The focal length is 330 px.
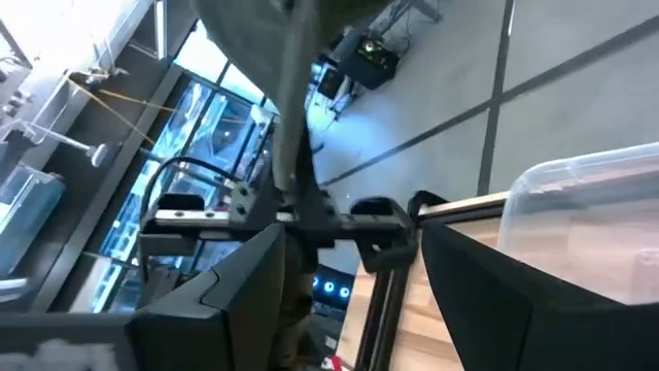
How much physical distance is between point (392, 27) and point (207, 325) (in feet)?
11.466

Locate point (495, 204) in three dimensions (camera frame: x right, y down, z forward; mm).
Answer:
(253, 27, 500)

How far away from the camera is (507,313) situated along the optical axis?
66 mm

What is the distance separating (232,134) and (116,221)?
1.691m

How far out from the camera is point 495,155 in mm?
1685

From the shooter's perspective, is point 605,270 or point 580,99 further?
point 580,99

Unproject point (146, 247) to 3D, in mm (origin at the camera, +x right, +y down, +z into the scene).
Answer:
(-108, 36, 197)

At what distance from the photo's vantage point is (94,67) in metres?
3.806

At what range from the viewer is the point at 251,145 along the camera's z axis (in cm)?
431.8

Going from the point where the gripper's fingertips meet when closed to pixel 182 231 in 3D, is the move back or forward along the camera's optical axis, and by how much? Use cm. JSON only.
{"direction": "forward", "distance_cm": 9.8}

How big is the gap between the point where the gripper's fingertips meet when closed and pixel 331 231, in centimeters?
10.7

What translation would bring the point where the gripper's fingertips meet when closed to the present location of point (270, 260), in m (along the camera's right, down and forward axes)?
(-0.025, -0.001, -0.028)

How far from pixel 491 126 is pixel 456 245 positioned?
1.940m

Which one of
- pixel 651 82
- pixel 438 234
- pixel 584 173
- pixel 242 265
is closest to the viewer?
pixel 242 265

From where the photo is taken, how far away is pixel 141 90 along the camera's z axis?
400.5 centimetres

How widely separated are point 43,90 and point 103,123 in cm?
60.0

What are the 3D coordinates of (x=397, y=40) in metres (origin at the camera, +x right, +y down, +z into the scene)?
(0.658, -1.374, 3.128)

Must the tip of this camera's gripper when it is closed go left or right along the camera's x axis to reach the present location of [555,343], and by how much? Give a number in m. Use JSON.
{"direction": "right", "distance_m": 0.027}

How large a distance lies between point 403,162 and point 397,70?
121.2cm

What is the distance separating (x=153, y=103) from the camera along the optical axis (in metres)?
4.037

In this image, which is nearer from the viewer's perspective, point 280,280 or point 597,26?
point 280,280

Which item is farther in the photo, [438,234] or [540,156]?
[540,156]

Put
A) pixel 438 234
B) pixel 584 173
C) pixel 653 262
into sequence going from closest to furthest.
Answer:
pixel 438 234, pixel 653 262, pixel 584 173

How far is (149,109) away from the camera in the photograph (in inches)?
158.13

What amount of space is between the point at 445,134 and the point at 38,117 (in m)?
4.028

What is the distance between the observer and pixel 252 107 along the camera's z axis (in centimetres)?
434.9

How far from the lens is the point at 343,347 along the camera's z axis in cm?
71.4
